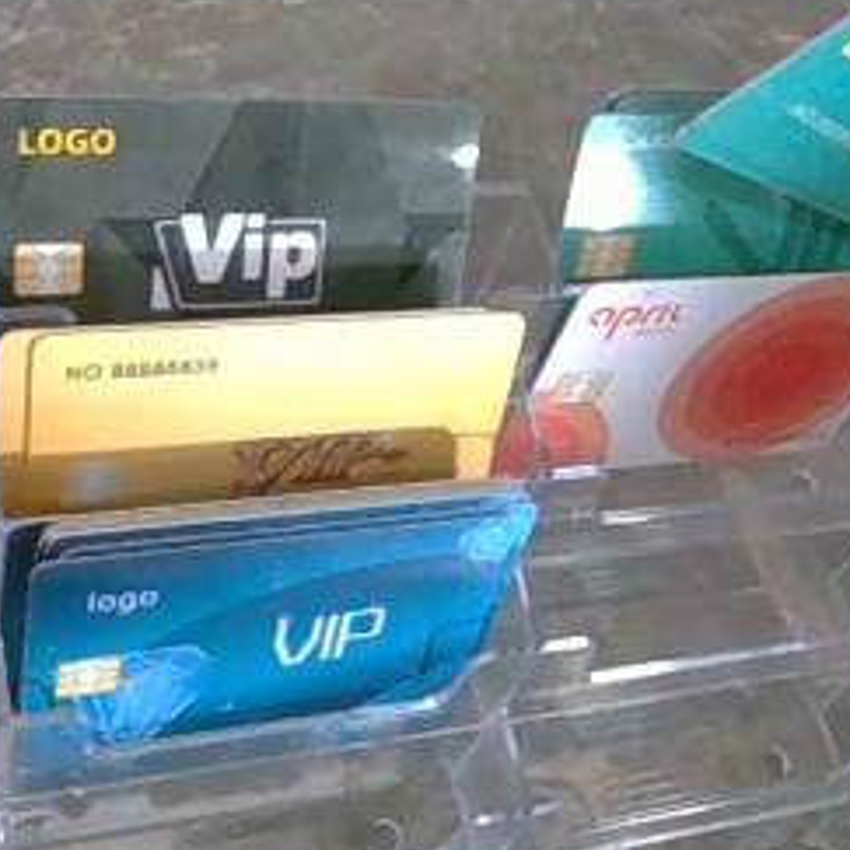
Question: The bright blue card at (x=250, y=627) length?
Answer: 8.8 centimeters

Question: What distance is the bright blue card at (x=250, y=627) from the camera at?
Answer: 23.6 centimeters

